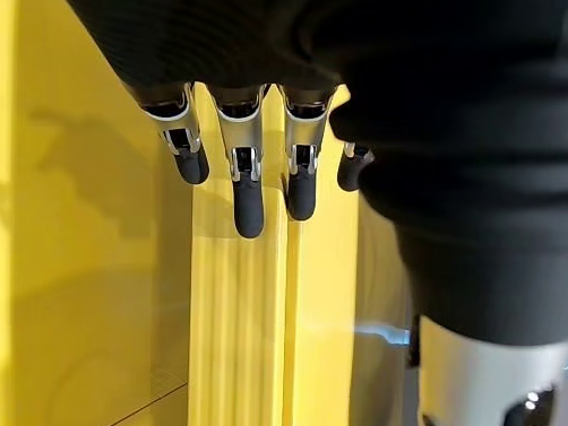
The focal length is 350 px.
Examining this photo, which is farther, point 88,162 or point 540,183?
point 88,162

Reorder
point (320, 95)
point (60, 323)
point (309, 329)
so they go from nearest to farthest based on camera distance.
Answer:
point (320, 95), point (309, 329), point (60, 323)

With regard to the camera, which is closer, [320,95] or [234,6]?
[234,6]

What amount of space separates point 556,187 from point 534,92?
0.01 meters

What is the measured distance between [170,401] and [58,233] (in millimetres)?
297

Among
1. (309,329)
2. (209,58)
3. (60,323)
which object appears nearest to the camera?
(209,58)

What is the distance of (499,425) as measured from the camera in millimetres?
64

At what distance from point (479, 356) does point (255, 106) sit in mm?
94

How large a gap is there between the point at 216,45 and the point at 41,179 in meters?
0.34

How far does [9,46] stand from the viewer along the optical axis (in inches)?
12.62

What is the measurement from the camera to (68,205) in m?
0.36

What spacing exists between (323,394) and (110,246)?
0.32 meters

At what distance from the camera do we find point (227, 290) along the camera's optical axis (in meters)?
0.16

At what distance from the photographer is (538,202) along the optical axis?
0.05 m

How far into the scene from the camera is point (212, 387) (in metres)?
0.16

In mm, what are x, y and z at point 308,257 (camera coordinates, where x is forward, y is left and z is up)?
(179, -12, -23)

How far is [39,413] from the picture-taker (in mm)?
319

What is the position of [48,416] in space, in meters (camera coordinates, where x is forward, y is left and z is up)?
(0.326, 0.238, -0.205)

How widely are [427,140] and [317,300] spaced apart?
14.7cm

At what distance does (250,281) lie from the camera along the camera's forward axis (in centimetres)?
16.0

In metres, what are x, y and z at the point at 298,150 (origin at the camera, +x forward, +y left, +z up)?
(0.144, -0.005, 0.024)

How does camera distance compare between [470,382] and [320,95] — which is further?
[320,95]

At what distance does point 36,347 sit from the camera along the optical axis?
32.2 centimetres
